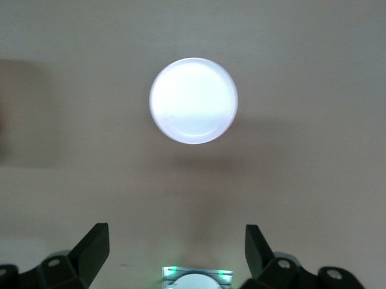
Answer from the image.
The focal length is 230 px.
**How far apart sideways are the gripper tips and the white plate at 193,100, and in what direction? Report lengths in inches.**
0.5 in to the right

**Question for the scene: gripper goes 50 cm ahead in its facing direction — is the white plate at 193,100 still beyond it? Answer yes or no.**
no

